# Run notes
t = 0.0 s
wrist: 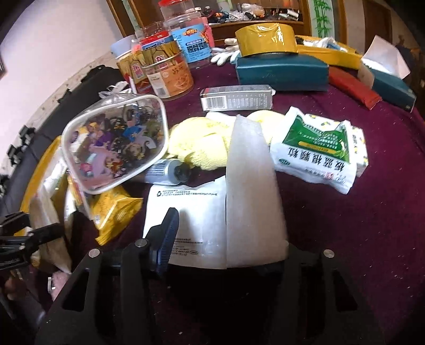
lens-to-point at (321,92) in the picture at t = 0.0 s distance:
8 inches.
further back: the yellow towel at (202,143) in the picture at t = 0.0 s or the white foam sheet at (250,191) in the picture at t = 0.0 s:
The yellow towel.
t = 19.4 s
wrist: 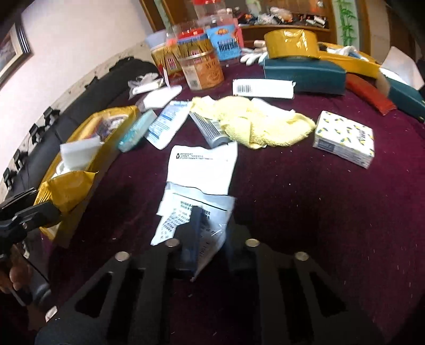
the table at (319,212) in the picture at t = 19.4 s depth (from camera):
4 inches.
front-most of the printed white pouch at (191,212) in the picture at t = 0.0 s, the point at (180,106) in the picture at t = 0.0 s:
The printed white pouch at (191,212) in the picture at t = 0.0 s.
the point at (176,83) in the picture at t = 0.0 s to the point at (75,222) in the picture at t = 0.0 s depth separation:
4 inches.
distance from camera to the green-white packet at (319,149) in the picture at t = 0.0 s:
4 inches.
